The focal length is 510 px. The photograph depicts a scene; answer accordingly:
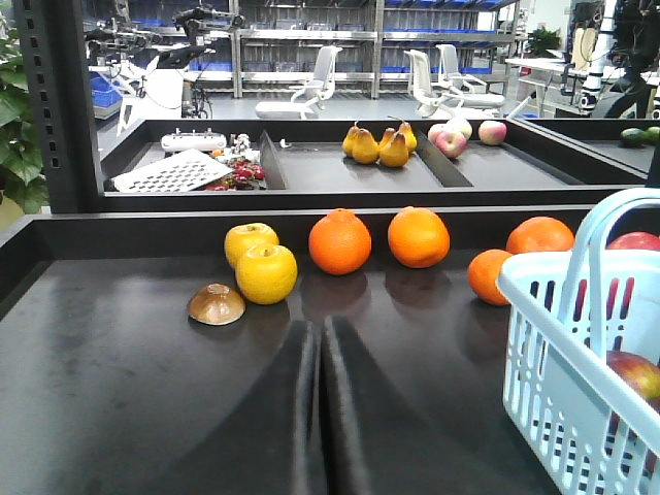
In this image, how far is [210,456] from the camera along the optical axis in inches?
2.61

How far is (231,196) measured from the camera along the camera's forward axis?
0.883 m

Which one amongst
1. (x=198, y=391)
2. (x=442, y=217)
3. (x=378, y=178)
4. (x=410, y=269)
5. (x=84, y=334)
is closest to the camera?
(x=198, y=391)

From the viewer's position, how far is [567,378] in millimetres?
373

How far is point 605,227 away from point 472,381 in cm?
26.0

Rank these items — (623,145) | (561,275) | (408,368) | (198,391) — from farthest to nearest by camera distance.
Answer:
(623,145)
(408,368)
(198,391)
(561,275)

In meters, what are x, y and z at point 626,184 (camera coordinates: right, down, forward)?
(0.649, -0.091, 1.083)

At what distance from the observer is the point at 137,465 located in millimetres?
423

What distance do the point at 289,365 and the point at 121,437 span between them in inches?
16.76

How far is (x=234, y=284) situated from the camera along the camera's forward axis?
0.729 m

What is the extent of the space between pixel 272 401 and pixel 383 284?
664mm

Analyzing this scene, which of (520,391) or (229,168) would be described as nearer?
(520,391)

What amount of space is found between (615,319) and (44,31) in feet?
2.527

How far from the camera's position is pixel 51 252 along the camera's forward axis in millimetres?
774

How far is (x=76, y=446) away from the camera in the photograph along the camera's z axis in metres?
0.440

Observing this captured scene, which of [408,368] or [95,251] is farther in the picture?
[95,251]

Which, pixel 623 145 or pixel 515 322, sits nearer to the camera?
pixel 515 322

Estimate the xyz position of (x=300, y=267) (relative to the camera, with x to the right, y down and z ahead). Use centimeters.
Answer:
(-2.8, 6.3, 78.2)

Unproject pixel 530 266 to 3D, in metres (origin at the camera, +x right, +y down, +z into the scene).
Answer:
(0.195, 0.037, 0.472)

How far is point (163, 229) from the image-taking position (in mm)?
787

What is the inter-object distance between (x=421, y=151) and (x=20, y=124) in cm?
155.5

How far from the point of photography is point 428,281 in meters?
0.750
